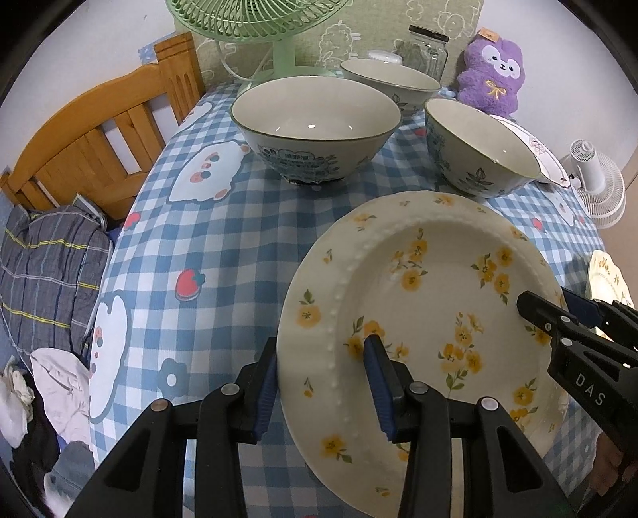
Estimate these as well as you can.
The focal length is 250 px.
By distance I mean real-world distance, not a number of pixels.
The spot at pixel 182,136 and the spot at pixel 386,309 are 323 millimeters apart.
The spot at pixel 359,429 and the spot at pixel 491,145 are 288 millimeters apart.
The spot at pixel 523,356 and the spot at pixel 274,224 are 208 millimeters apart.
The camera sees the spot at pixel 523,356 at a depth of 120 millimeters.
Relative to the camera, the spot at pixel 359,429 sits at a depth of 93 millimeters.
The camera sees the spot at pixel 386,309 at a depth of 138 millimeters.
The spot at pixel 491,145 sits 189 millimeters from the camera.
